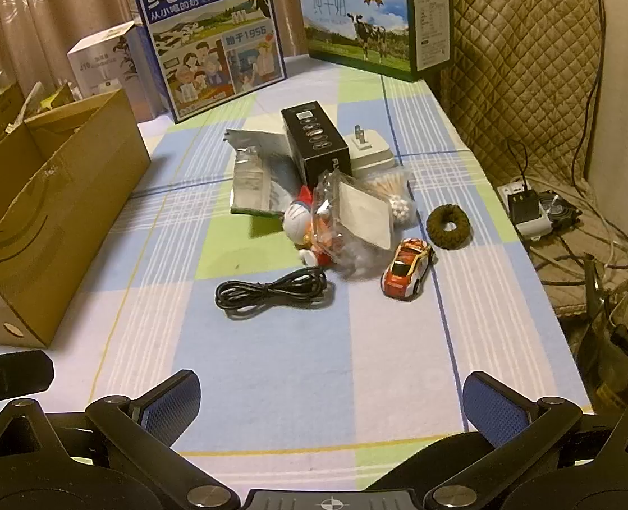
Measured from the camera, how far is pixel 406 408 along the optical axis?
27.0 centimetres

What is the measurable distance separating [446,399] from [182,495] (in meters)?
0.249

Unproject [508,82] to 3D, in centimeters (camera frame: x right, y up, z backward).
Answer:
(41.4, 37.8, -78.6)

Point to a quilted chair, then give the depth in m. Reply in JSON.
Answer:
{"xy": [523, 66], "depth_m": 0.762}

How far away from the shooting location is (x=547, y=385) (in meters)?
0.258

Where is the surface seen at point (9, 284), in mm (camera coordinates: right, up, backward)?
(-281, -23, -313)

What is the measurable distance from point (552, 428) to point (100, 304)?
0.422 meters

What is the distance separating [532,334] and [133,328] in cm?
34.6

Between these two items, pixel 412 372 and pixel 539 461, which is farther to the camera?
pixel 412 372

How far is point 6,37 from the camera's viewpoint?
1.418 metres

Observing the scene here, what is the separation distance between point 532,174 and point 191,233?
0.816 metres

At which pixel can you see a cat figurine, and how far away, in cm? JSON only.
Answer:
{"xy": [298, 223], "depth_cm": 37.7}

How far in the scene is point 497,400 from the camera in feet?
0.327

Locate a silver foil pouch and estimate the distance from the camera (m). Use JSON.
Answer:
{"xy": [250, 173], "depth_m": 0.434}

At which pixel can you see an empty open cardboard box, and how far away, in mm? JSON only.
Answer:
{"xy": [23, 235], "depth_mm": 334}

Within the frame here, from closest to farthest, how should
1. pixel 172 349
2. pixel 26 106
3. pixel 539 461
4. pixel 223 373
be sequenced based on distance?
pixel 539 461, pixel 223 373, pixel 172 349, pixel 26 106

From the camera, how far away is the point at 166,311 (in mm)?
373

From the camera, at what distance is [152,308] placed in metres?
0.377

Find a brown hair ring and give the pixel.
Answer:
(448, 224)

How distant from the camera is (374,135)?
48.7 cm

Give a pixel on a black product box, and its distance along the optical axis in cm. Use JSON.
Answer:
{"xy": [315, 145], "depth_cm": 38.8}

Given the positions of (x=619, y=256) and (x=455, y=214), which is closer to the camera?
(x=455, y=214)

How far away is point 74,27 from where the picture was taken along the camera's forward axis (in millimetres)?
1454
